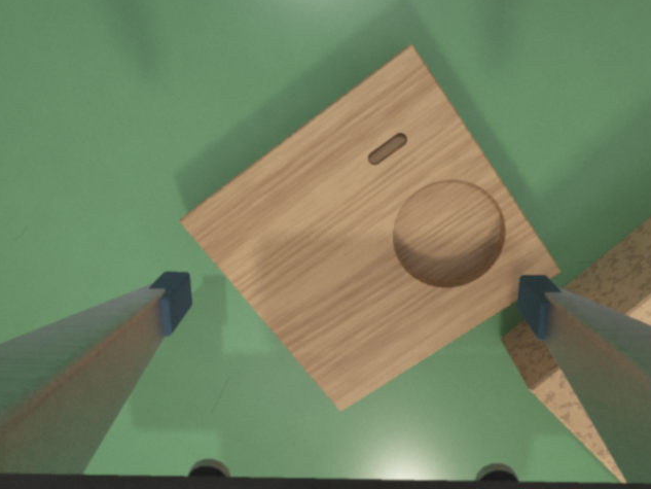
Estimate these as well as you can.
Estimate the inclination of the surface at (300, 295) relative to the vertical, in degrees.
90

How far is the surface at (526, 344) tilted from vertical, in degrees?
0

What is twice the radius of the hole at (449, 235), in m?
0.040

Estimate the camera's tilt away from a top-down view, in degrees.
18

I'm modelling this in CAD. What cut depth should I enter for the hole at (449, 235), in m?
0.007

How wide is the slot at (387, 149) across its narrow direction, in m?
0.005

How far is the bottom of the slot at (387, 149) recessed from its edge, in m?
0.006

